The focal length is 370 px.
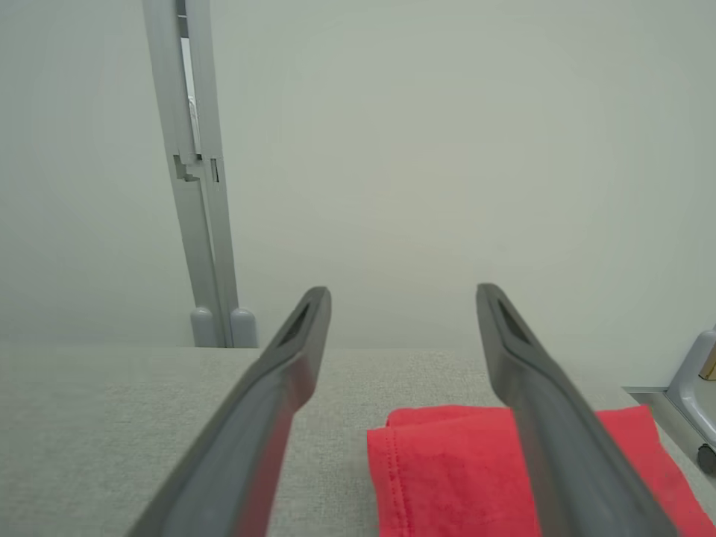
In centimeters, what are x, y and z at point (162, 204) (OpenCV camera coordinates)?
(-30.5, -10.0, 60.6)

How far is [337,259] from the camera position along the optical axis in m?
0.64

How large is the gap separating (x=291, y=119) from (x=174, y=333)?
1.471ft

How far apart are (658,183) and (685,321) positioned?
329 mm

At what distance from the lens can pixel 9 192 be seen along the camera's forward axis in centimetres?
59.8

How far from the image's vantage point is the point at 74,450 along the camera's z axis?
0.28 meters

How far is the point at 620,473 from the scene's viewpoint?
0.178ft

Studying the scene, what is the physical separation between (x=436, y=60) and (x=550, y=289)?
440mm

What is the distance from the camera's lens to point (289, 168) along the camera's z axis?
574mm

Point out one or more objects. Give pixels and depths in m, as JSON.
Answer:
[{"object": "wheeled frame leg", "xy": [696, 418], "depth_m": 0.750}, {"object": "red garment", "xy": [451, 476], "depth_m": 0.207}]

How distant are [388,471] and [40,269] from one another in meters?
0.72

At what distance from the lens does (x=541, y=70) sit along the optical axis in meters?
0.50

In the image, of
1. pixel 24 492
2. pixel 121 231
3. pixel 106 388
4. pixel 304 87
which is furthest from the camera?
pixel 121 231

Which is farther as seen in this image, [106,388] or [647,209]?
[647,209]

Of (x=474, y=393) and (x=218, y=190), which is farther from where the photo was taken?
(x=218, y=190)

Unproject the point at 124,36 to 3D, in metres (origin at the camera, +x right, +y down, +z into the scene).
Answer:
(-0.305, -0.305, 0.498)

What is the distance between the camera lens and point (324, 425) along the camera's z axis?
1.005 feet

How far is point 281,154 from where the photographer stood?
56.5 cm
